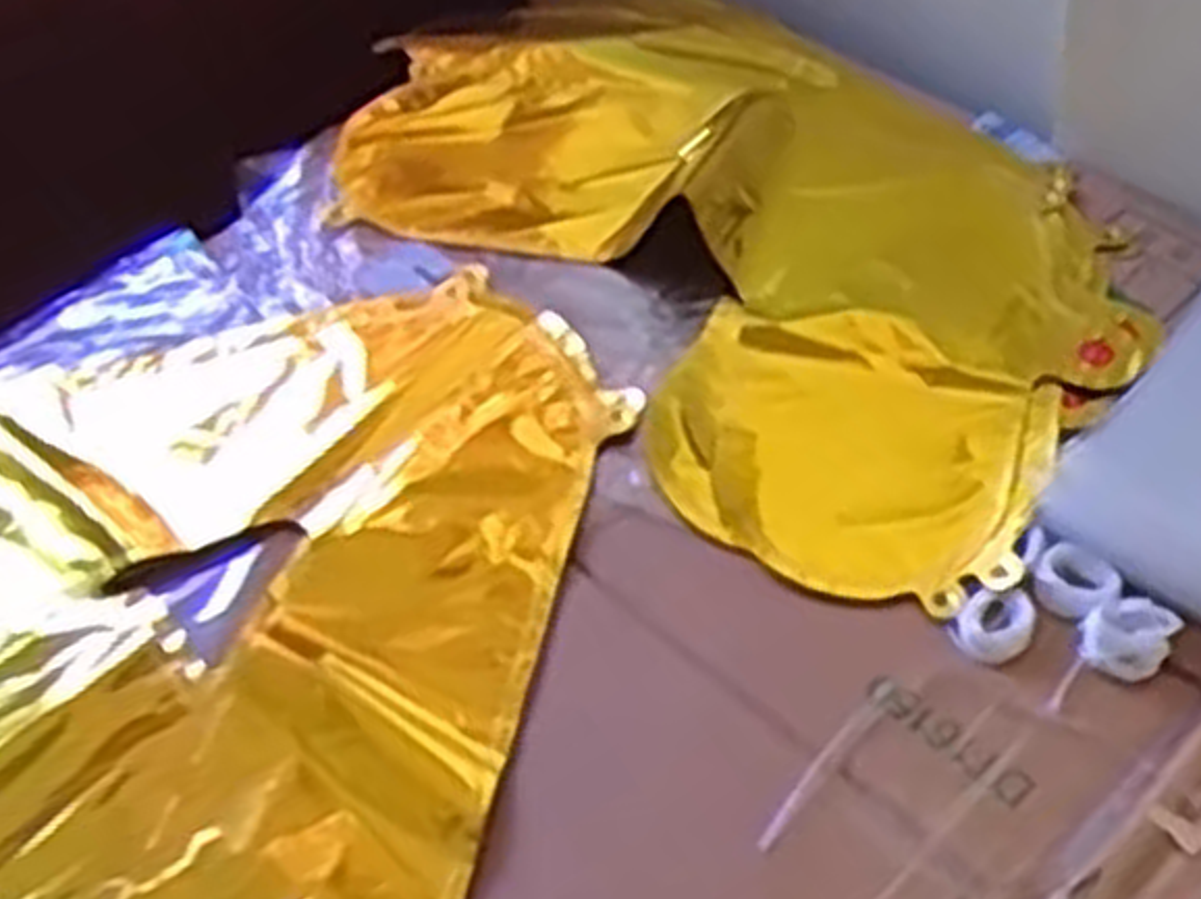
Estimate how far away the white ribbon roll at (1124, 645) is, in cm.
55.2
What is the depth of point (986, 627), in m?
0.558
